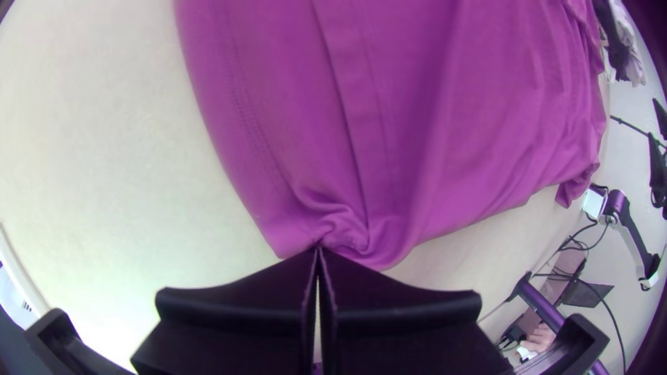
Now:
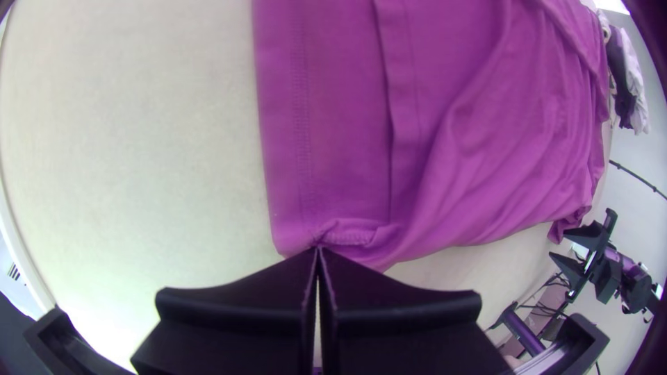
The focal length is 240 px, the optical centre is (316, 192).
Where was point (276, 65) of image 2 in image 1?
[203, 58]
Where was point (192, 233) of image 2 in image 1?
[158, 243]
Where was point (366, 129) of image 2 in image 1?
[313, 106]
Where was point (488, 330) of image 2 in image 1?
[503, 304]
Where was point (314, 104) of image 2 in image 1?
[248, 90]
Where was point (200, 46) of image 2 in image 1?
[130, 59]
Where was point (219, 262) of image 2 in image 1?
[190, 268]
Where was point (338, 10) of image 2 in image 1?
out of view
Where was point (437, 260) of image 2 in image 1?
[430, 241]
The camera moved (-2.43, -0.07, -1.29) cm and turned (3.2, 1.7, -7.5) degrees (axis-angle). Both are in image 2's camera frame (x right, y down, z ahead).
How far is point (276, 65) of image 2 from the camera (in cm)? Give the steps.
Same point in image 1: (203, 58)
Lens distortion: too large to triangulate
Depth by eye: about 9.4 cm
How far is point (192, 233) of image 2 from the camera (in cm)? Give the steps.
Same point in image 1: (158, 243)
Lens distortion: too large to triangulate
Depth by eye: about 11.6 cm
